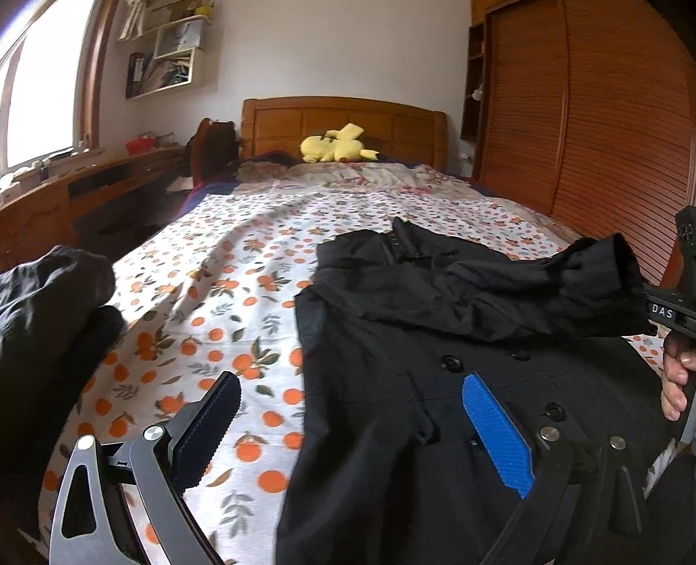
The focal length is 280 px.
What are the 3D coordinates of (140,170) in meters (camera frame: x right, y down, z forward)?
(-1.144, -0.637, 1.128)

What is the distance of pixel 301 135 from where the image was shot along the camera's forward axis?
5.565 feet

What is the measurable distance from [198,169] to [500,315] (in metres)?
1.270

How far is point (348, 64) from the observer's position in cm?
156.6

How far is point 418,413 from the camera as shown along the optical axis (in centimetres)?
22.3

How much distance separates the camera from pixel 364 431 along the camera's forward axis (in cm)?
20.3

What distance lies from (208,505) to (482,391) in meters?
0.189

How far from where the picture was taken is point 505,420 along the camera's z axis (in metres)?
0.070

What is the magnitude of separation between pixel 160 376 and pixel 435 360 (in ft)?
0.997

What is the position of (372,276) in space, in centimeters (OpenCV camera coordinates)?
(3.9, -0.9, 44.2)

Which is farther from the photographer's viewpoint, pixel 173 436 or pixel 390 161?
pixel 390 161

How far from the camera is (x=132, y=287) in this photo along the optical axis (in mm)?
401

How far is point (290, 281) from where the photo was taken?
0.449 m

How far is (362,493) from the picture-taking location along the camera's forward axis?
14.0 centimetres

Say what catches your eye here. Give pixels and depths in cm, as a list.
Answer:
- yellow plush toy (338, 147): 160.5 cm
- black coat (444, 399): 23.9 cm
- bed (217, 273): 44.6 cm

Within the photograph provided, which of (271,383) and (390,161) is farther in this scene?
(390,161)

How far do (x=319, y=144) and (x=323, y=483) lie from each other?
175.8 cm

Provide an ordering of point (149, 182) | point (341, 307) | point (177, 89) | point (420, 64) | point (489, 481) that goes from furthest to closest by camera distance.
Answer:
point (420, 64), point (177, 89), point (149, 182), point (341, 307), point (489, 481)
